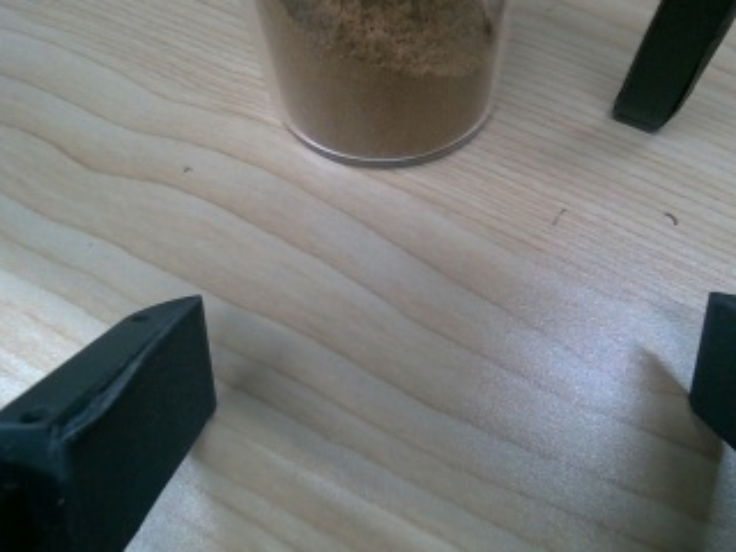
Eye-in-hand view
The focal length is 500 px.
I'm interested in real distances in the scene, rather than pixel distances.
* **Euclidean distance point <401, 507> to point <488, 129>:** 3.8 inches.
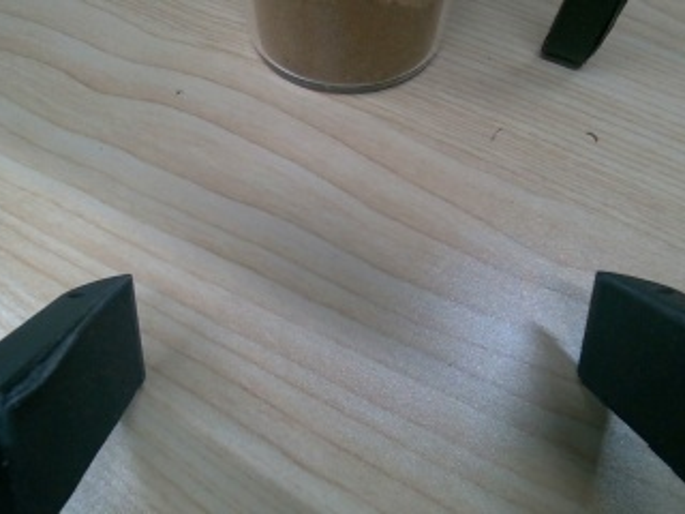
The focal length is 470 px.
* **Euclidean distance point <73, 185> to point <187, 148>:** 1.3 inches.
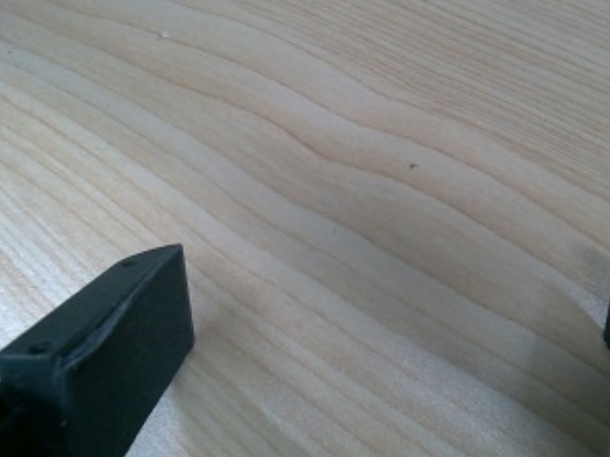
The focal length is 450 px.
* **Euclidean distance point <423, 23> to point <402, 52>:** 0.7 inches.
